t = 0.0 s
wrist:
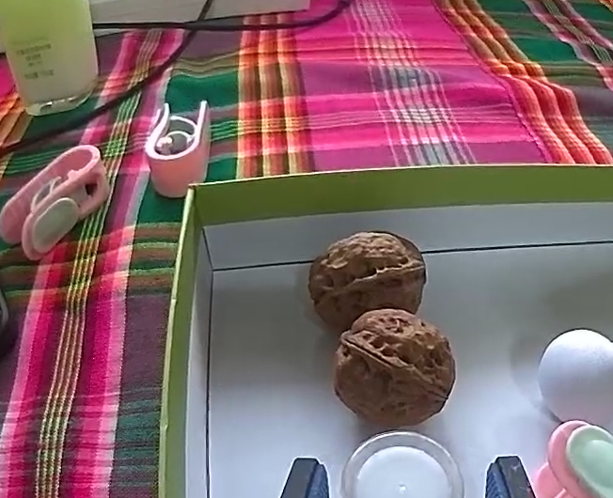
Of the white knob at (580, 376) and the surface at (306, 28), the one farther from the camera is the surface at (306, 28).
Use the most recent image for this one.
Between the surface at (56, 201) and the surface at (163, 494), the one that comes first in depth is the surface at (163, 494).
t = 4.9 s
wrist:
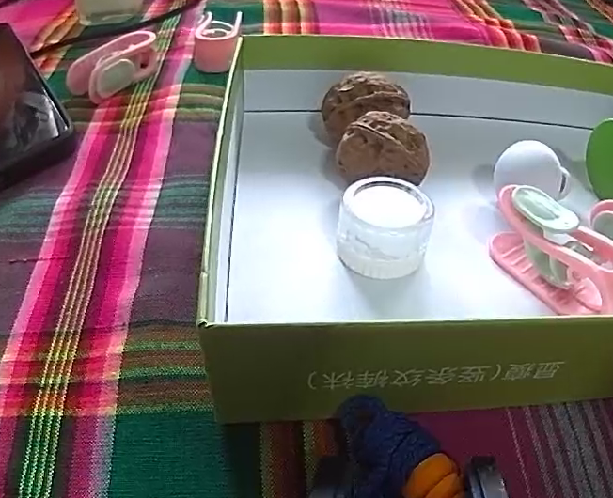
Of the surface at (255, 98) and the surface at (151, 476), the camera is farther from the surface at (255, 98).
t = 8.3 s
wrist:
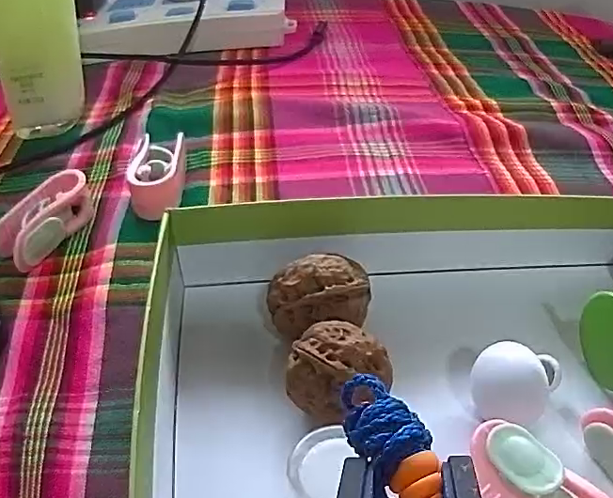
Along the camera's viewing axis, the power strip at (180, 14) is 364 mm out.
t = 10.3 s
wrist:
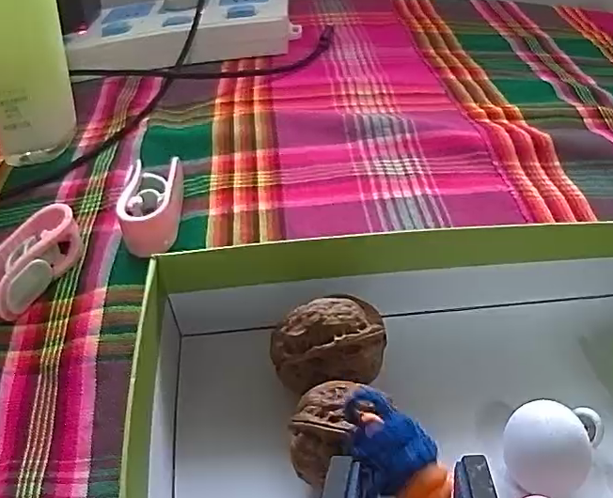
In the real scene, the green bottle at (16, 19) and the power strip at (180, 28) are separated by 123 mm, point to point.
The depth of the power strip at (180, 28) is 339 mm.
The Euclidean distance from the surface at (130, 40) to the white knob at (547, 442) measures 325 mm.
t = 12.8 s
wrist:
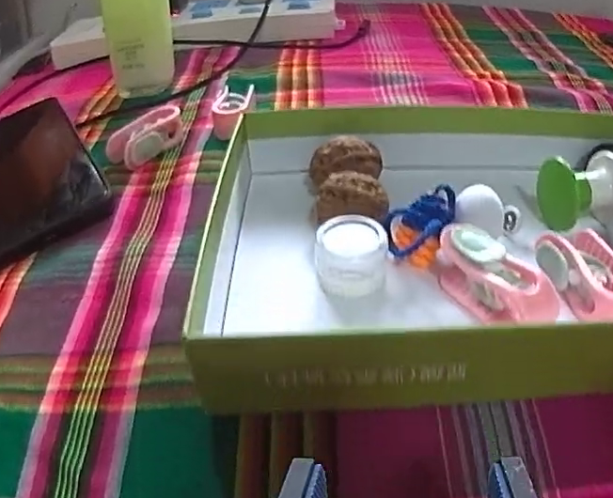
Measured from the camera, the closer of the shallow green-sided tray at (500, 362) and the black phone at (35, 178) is the shallow green-sided tray.
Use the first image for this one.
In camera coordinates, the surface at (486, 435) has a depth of 141 mm.
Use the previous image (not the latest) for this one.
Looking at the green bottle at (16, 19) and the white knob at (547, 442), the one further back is the green bottle.
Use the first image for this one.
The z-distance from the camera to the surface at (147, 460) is 142 mm.
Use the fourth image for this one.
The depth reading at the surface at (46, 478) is 150 mm.
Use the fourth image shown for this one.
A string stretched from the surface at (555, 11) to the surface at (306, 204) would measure 350 mm.
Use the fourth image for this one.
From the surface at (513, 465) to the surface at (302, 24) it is 346 mm.
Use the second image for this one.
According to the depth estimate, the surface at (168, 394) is 141 mm from the camera.
